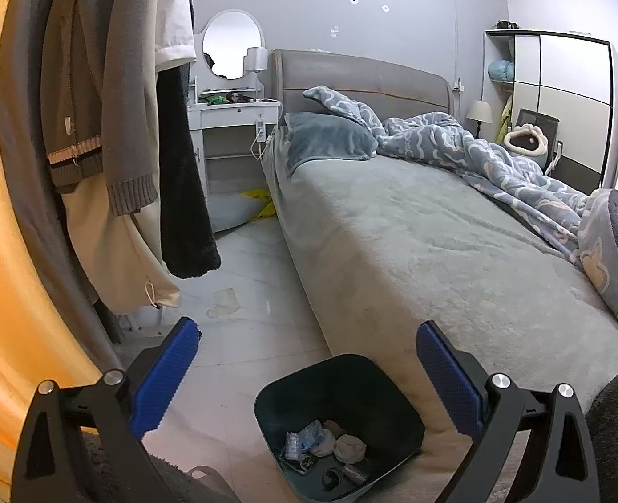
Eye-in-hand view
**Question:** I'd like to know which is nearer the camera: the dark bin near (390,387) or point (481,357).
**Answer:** point (481,357)

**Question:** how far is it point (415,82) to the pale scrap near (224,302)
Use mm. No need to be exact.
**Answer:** 2129 millimeters

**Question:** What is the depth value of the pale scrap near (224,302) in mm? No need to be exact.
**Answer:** 965 millimeters

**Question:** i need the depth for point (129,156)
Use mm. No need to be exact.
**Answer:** 289 millimeters

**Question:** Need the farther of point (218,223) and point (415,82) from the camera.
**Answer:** point (415,82)

